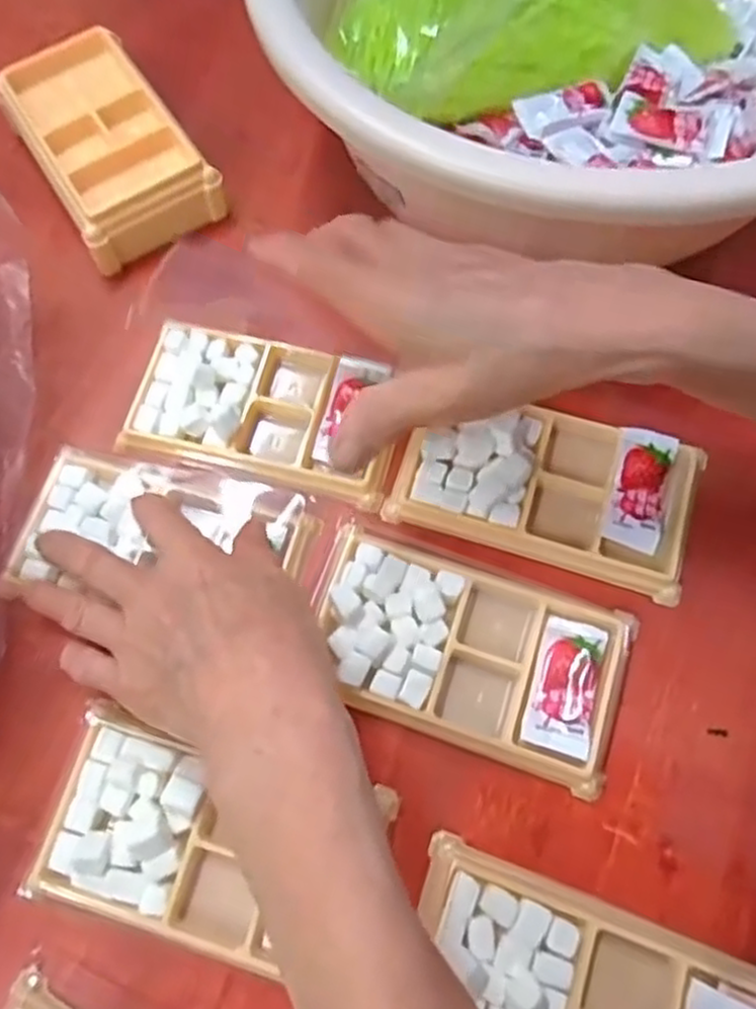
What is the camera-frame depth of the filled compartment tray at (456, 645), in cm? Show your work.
Opposite edges: (315, 602), (618, 704)
Actual span across the view ≈ 13.9 cm
Span in the image = √((618 − 315)² + (704 − 602)²) = 320 px
Focal length ≈ 730 px
Depth = focal length × actual span / span in the image = 730 × 13.9 / 320 = 31.7 cm
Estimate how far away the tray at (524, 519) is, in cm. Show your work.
Opposite edges: (408, 442), (688, 530)
Actual span across the view ≈ 13.8 cm
Span in the image = √((688 − 408)² + (530 − 442)²) = 294 px
Depth = focal length × actual span / span in the image = 730 × 13.8 / 294 = 34.3 cm
